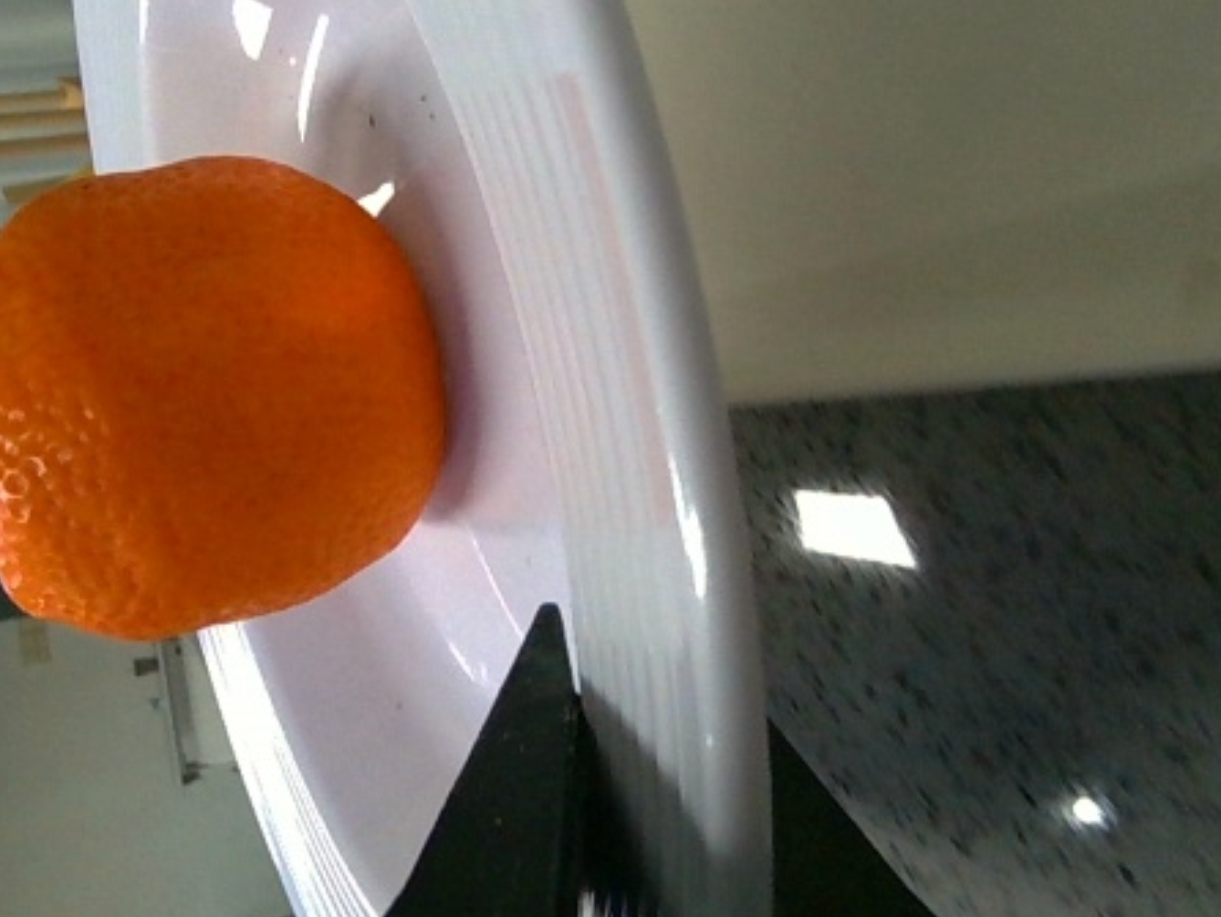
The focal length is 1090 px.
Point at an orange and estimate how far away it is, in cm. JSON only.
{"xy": [190, 359], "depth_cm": 13.3}
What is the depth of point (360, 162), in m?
0.168
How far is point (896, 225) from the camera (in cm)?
15.2
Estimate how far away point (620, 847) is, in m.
0.080
